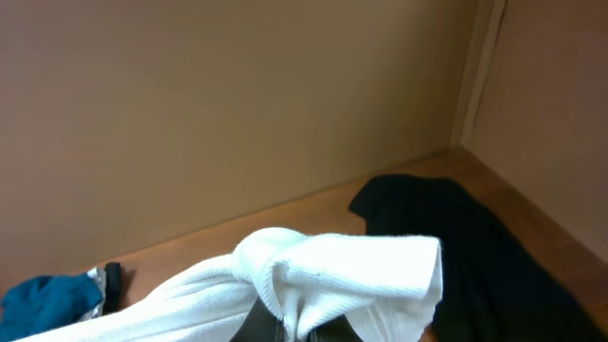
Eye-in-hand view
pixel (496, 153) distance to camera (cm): 82.3
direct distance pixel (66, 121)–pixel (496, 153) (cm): 104.0
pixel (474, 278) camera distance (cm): 61.2
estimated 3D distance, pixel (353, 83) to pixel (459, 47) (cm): 27.4
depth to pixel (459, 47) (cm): 74.8
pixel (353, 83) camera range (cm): 74.7
